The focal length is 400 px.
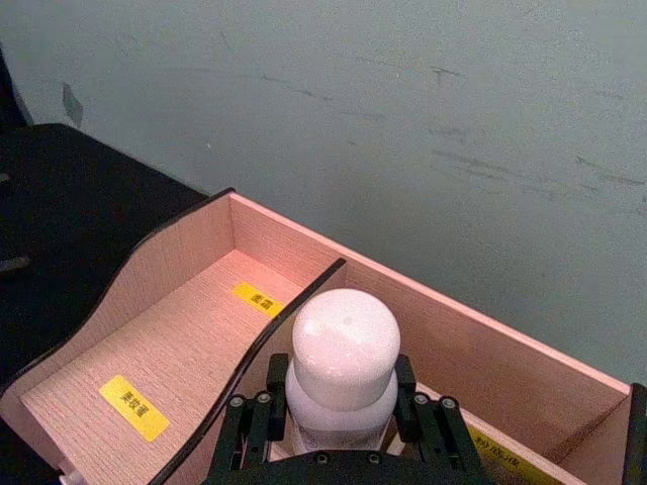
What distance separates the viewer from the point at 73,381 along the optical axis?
0.23 meters

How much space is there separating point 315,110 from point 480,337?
0.809 feet

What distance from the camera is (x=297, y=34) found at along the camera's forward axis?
0.34m

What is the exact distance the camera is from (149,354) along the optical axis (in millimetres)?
252

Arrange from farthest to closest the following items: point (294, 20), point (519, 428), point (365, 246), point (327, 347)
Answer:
point (365, 246), point (294, 20), point (519, 428), point (327, 347)

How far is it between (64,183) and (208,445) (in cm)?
50.5

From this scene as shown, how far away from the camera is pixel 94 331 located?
0.25 meters

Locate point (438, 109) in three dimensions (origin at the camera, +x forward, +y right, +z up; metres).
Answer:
(0.298, 0.088, 0.100)

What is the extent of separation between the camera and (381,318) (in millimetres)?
127

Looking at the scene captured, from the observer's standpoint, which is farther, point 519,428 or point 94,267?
point 94,267

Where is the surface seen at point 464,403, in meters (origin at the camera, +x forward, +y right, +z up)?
(0.257, 0.093, -0.105)

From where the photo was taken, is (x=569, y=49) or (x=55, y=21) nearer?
(x=569, y=49)

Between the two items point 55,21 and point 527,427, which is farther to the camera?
point 55,21

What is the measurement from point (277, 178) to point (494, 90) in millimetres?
248

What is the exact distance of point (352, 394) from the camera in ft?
0.40

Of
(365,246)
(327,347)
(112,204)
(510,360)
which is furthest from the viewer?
(112,204)

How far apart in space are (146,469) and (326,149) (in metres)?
0.29

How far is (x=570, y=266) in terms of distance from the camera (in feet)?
0.98

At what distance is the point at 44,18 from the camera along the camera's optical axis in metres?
0.57

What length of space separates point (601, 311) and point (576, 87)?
0.17 m

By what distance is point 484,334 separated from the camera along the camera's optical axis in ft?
0.71

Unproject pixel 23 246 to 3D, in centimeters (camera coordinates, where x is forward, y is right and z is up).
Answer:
(45.3, -34.1, -0.4)

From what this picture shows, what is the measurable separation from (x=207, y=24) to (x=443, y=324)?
1.178 feet
